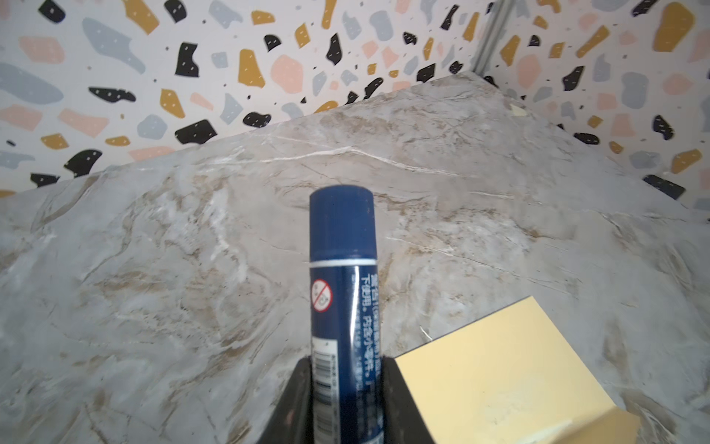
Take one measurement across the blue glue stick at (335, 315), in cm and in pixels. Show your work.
Actual span ≈ 2.0 cm
Opposite edges: (311, 316), (379, 314)
Span in the image = √((379 - 311)² + (316 - 314)²) = 68 px
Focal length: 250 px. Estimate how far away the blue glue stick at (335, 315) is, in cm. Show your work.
Distance from the camera = focal length × actual span / span in the image = 250 × 2.0 / 68 = 7.4 cm
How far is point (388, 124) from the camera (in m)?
0.46
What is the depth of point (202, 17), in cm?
32.0
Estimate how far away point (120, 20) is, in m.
0.28
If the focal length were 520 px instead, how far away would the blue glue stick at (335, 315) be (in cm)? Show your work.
Distance from the camera = focal length × actual span / span in the image = 520 × 2.0 / 68 = 15.3 cm
